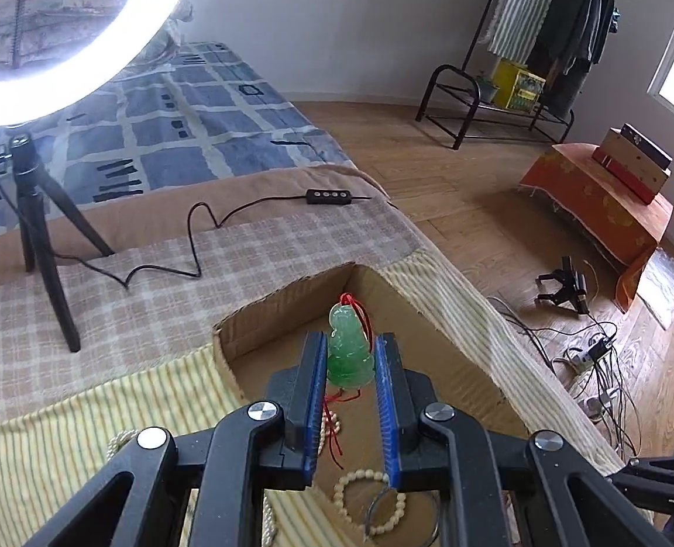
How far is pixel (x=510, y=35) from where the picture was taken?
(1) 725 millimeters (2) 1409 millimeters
2
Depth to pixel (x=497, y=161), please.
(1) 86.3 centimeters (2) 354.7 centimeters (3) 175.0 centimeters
3
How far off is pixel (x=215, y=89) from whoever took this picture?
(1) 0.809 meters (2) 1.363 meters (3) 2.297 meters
1
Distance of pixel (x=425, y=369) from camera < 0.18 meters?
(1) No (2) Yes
1
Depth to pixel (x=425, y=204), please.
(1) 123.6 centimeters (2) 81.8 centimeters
1
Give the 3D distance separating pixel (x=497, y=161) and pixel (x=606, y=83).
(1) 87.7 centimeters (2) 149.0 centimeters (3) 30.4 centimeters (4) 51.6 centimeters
2
